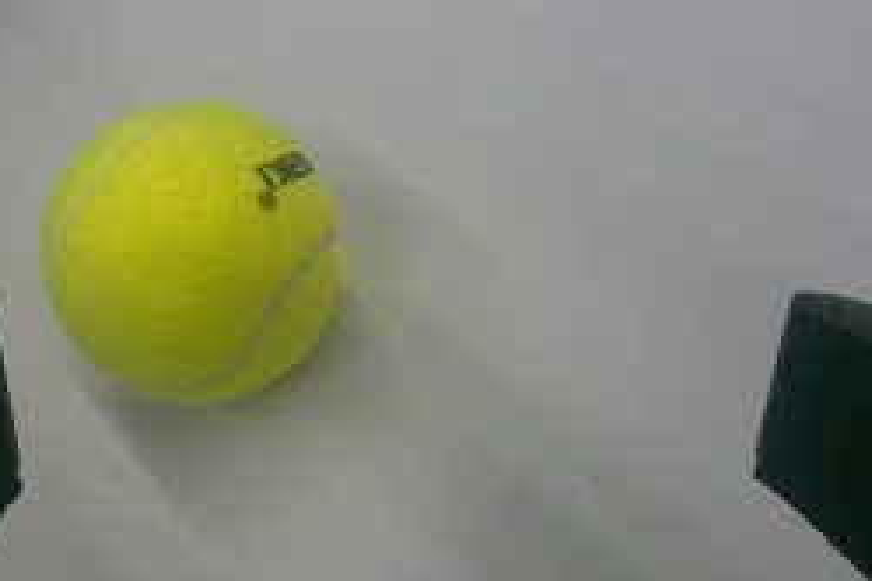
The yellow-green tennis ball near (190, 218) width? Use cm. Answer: 6.0
